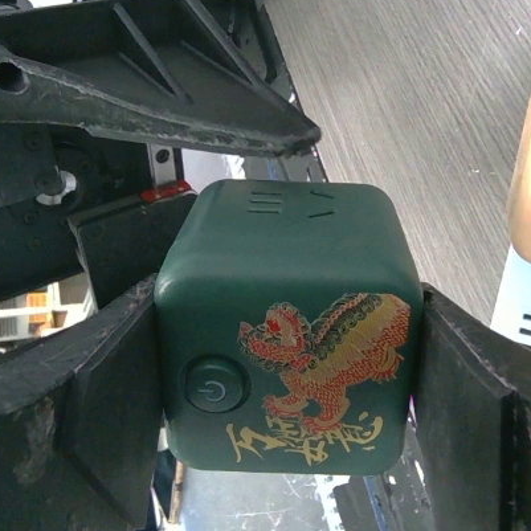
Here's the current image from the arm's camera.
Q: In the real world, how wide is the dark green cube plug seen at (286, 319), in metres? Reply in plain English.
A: For the dark green cube plug seen at (286, 319), the width is 0.052 m.
